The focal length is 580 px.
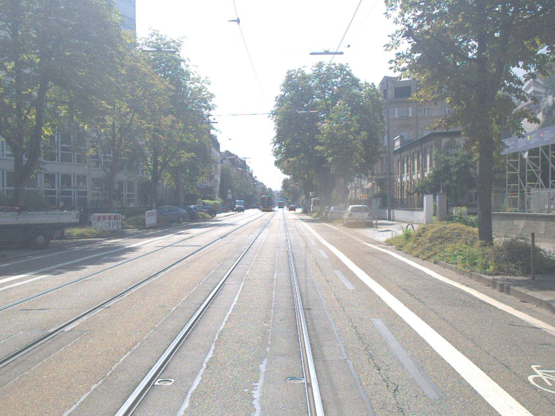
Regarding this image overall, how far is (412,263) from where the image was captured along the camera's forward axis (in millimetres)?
15398

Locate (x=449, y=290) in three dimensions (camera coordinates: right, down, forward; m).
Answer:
(3.19, 1.45, 10.76)

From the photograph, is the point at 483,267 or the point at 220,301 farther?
the point at 483,267

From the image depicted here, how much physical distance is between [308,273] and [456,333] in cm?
600

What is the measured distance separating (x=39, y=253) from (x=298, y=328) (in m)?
14.8

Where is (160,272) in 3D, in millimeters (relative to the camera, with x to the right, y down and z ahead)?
(-2727, 1437, 13646)

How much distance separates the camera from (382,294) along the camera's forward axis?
10.2 m

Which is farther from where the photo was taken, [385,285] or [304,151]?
[304,151]

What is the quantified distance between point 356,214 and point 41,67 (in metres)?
22.3

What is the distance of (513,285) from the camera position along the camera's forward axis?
434 inches

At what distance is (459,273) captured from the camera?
13747 mm

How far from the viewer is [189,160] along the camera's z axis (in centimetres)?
5712

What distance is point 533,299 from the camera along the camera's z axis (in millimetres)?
9962

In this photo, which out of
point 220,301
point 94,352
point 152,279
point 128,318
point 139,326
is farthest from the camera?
point 152,279

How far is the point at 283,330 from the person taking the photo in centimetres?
730

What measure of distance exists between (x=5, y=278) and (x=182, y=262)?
4406 mm

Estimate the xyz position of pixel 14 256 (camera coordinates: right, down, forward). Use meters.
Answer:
(-8.16, 1.45, 18.10)

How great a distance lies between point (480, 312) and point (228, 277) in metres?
5.66

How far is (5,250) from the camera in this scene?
20.4 meters

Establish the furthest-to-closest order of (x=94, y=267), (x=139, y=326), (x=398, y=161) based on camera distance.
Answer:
(x=398, y=161)
(x=94, y=267)
(x=139, y=326)

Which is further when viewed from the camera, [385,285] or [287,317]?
[385,285]

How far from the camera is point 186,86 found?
52.9 meters

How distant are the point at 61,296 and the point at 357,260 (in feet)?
27.6
